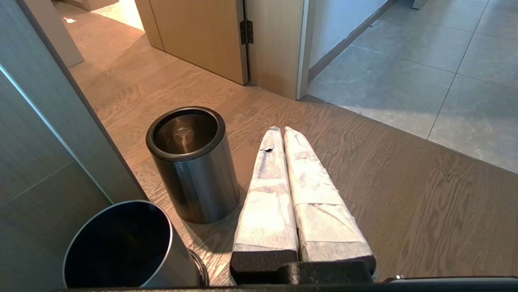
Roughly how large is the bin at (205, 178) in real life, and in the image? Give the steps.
Actual span ≈ 36.4 cm
Opposite edges: (174, 109), (222, 217)
Apparent span = √((222 − 174)² + (217 − 109)²) = 118 px
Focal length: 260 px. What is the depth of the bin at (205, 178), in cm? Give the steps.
Distance from the camera = focal length × actual span ÷ apparent span = 260 × 36.4 ÷ 118 = 80.2 cm
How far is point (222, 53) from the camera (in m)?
1.315
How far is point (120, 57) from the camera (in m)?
1.622
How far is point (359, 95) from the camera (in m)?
1.299
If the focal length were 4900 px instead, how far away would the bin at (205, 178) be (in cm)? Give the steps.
Distance from the camera = focal length × actual span ÷ apparent span = 4900 × 36.4 ÷ 118 = 1511.5 cm
